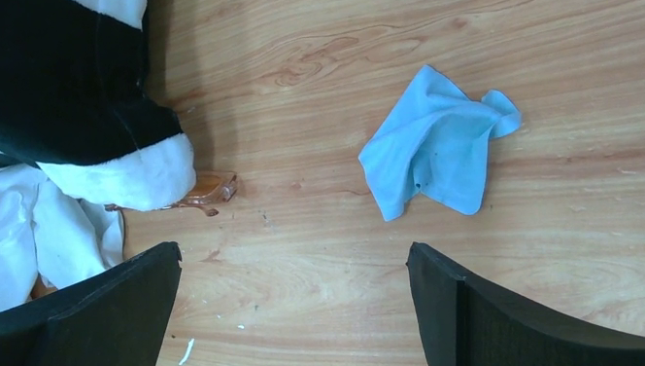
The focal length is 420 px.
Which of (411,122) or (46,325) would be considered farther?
(411,122)

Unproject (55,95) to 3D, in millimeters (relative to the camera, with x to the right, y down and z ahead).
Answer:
(-209, -68, 319)

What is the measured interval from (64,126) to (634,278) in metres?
0.416

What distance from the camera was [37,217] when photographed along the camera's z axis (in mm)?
444

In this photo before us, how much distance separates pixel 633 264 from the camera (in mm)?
270

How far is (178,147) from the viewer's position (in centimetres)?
34.9

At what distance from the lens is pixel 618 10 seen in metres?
0.284

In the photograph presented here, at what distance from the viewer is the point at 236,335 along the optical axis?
1.256ft

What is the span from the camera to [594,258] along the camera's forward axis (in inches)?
10.96

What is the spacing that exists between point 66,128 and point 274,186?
172mm

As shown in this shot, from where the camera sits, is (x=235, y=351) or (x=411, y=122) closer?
(x=411, y=122)

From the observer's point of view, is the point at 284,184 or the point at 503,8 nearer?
the point at 503,8

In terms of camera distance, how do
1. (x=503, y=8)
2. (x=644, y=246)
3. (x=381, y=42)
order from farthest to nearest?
(x=381, y=42), (x=503, y=8), (x=644, y=246)

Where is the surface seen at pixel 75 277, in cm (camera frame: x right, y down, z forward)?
(-26.2, 10.0, 42.7)

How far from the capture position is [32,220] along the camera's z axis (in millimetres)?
448

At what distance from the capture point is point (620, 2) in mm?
284

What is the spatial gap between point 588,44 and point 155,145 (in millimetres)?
326

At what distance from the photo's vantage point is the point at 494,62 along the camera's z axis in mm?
311

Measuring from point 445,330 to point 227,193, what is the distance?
0.297 meters

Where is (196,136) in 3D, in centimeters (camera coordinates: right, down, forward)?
(-12.6, -4.6, 41.5)

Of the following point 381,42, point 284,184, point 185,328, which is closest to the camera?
point 381,42

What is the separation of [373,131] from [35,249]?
0.393m

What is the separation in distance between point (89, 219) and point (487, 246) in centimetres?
40.1
